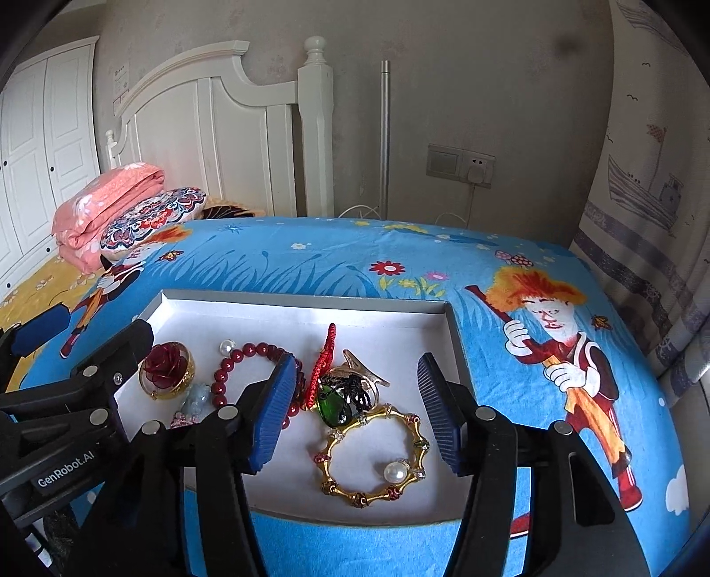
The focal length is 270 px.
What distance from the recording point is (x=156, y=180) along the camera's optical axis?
894 mm

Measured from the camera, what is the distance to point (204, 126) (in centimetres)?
73.0

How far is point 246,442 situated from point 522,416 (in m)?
0.196

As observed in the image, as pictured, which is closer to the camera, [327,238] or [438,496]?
[438,496]

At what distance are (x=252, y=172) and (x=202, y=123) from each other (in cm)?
30.7

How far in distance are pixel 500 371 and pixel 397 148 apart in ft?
2.080

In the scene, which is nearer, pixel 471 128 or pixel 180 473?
pixel 180 473

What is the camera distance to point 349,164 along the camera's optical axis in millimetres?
718

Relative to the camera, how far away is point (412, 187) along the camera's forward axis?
2.291 ft

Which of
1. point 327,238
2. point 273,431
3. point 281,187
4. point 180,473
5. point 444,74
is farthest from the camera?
point 281,187

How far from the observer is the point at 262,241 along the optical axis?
38.1cm

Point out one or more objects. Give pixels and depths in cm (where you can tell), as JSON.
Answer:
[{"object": "green pendant", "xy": [333, 406], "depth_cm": 16.8}, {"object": "gold hair clip", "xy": [364, 377], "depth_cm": 16.6}, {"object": "red rose ornament", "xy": [167, 364], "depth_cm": 17.9}, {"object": "red bead bracelet", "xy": [240, 355]}, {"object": "blue cartoon bedsheet", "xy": [510, 266], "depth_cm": 33.5}, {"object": "gold bamboo bangle", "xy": [373, 457]}]

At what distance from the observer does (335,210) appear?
81.7 centimetres

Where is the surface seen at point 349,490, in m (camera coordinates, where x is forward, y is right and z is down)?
(0.134, -0.005, 0.118)

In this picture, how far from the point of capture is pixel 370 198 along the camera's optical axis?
2.482 ft

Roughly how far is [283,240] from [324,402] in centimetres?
27.4

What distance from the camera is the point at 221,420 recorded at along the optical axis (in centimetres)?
6.7

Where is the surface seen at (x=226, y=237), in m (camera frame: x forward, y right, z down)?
(0.385, -0.202, -0.087)
